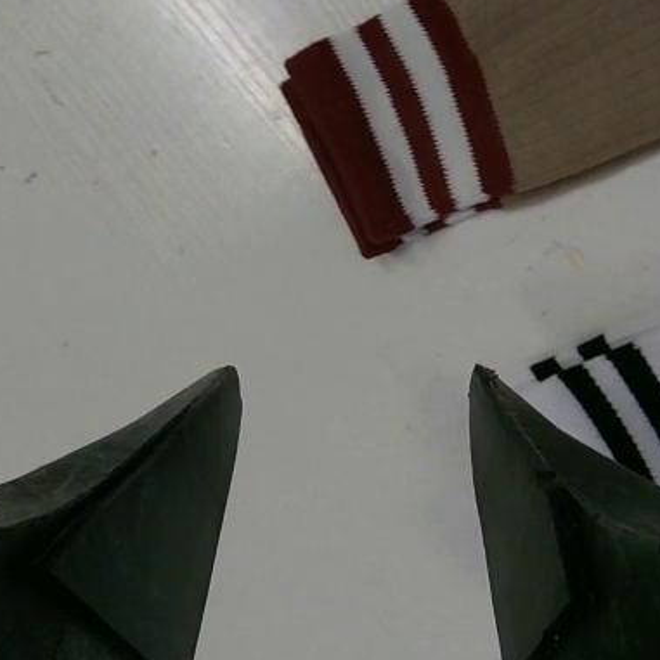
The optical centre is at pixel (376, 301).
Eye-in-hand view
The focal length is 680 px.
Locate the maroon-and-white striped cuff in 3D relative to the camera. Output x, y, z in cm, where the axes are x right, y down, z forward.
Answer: (0.4, -6.8, 22.7)
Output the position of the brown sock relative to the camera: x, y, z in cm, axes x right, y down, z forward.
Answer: (7.2, -8.5, 20.4)
